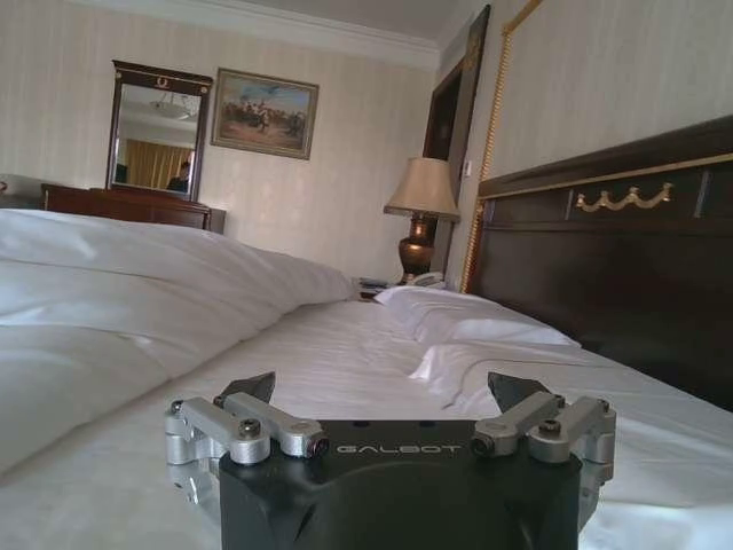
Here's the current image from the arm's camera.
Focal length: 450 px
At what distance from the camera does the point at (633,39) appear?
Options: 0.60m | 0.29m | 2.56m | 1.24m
1.24m
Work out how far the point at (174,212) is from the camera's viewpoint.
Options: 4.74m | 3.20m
3.20m
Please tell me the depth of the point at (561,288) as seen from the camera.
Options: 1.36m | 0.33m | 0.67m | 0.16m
1.36m
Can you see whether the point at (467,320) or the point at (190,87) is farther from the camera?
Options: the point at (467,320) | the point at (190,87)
the point at (190,87)
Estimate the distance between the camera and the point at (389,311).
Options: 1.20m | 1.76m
1.76m
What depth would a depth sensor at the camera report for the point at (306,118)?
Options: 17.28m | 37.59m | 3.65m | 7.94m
3.65m
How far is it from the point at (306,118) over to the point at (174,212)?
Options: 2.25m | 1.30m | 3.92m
1.30m
